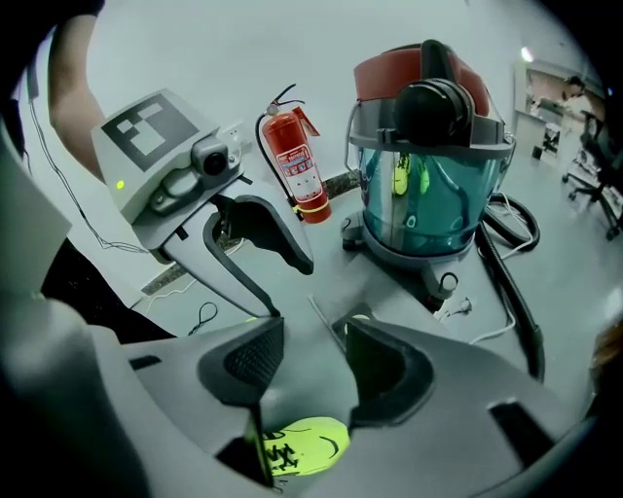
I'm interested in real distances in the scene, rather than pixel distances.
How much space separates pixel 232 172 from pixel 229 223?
0.048 metres

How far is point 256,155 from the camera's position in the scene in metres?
0.474

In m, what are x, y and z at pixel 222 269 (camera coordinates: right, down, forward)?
(-0.061, 0.015, 0.091)

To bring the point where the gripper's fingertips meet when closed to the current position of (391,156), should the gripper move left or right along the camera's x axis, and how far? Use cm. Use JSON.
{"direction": "right", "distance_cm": 12.7}

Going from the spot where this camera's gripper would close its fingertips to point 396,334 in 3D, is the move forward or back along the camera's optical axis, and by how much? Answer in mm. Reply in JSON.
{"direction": "back", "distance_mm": 47}

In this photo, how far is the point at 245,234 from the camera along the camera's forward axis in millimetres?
147

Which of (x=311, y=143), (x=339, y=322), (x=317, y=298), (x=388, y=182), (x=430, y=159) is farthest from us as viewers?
(x=311, y=143)

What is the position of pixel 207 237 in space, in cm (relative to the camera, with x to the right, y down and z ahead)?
(-7.4, -0.7, 9.1)

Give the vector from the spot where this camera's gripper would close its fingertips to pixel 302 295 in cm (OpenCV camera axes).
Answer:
(-2.1, 8.5, 30.8)

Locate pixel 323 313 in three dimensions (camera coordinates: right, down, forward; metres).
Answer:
(0.031, 0.171, 0.360)

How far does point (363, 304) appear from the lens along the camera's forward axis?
34.0cm

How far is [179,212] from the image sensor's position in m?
0.081

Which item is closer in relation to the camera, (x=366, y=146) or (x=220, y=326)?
(x=366, y=146)

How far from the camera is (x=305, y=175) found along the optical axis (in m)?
0.464

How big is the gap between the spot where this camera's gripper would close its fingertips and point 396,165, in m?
0.241

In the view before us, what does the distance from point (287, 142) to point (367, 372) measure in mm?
515

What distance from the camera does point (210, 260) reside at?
0.088 meters

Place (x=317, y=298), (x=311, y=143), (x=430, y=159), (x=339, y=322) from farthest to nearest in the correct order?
(x=311, y=143)
(x=317, y=298)
(x=339, y=322)
(x=430, y=159)

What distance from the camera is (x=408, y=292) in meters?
0.320

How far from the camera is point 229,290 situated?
3.52 inches

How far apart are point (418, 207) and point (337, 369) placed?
36.4 cm

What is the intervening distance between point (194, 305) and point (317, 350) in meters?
0.552

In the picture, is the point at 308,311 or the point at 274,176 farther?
the point at 274,176

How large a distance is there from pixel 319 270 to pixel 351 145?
545 mm

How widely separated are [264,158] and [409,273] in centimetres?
59.2

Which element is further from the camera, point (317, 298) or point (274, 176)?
point (274, 176)

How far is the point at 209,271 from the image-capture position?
0.086 metres
